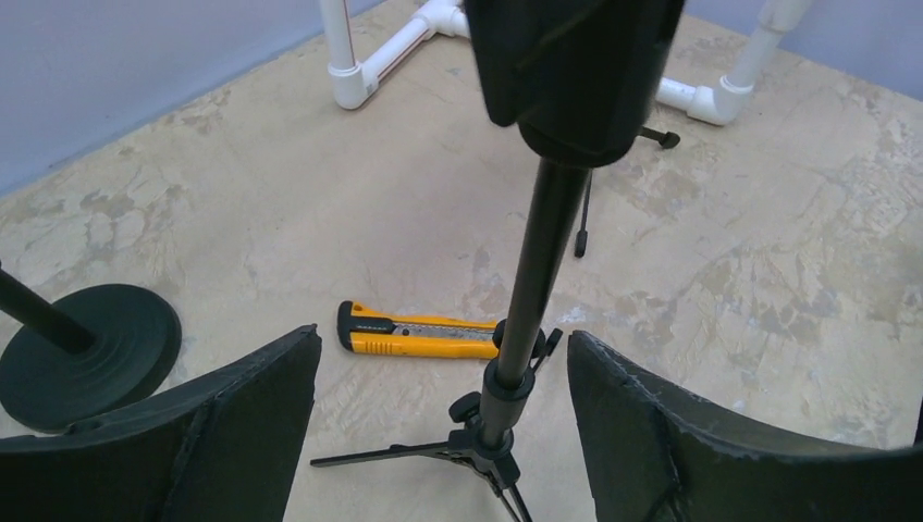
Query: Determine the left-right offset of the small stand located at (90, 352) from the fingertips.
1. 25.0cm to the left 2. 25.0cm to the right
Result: 1. 25.0cm to the left
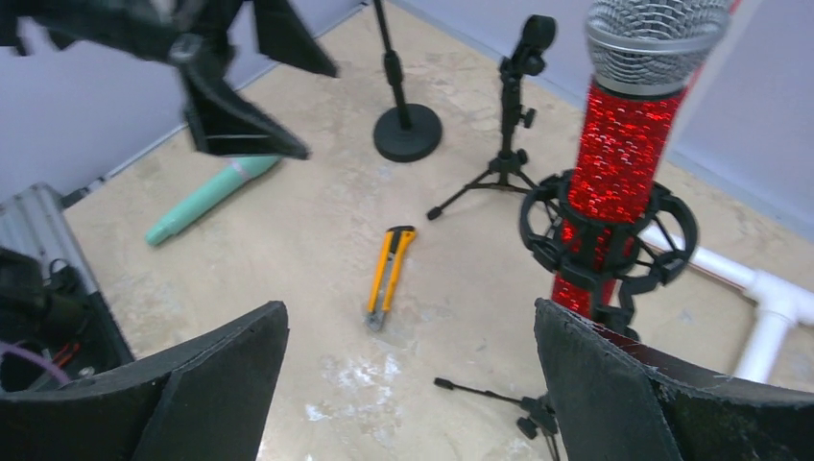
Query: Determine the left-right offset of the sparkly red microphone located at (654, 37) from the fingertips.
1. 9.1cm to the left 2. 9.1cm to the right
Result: 2. 9.1cm to the right
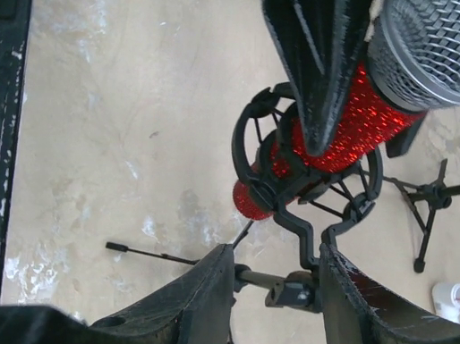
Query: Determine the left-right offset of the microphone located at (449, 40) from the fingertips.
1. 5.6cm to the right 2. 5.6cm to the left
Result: 1. 5.6cm to the right
